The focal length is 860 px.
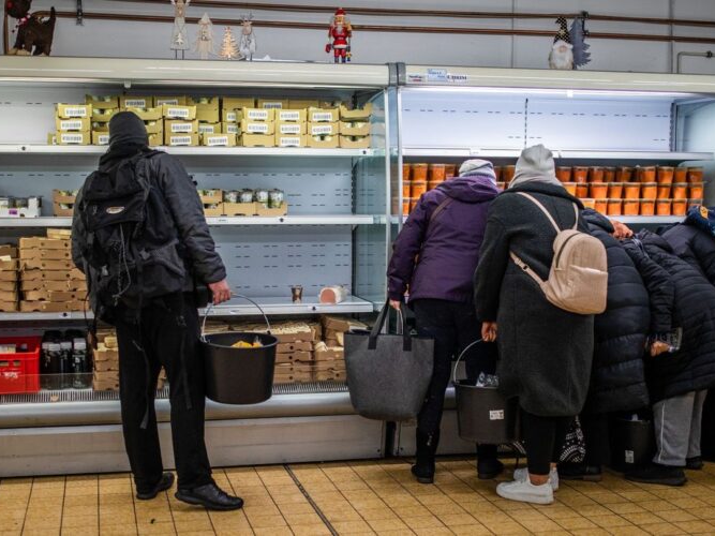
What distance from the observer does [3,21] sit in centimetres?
518

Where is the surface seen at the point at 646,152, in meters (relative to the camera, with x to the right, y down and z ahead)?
(1.81, -0.72, 5.45)

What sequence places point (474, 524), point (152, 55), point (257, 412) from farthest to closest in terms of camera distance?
point (152, 55)
point (257, 412)
point (474, 524)

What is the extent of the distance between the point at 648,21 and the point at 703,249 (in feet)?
7.19

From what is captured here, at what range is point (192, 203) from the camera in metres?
3.83

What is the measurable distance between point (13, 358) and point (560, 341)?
2.83 meters

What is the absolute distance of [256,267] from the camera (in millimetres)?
5448

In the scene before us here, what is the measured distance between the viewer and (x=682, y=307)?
4.45 m

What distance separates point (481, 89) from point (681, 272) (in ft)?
4.91

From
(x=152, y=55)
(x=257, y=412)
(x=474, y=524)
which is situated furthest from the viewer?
(x=152, y=55)

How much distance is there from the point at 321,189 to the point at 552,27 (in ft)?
6.77

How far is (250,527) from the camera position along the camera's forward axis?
3.76 meters

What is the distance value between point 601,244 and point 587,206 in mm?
1580

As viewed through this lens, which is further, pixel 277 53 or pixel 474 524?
pixel 277 53

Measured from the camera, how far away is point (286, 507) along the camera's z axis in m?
4.02

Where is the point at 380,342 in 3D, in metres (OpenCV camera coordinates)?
(0.11, 0.37, 4.27)

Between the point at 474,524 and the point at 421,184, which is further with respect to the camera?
the point at 421,184

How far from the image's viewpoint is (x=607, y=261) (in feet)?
13.7

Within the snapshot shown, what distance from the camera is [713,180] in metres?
5.58

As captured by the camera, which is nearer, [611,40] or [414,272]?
[414,272]

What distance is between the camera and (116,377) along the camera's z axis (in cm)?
461

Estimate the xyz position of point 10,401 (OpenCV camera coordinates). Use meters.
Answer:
(-1.78, 0.68, 4.39)

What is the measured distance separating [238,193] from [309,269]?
810 mm
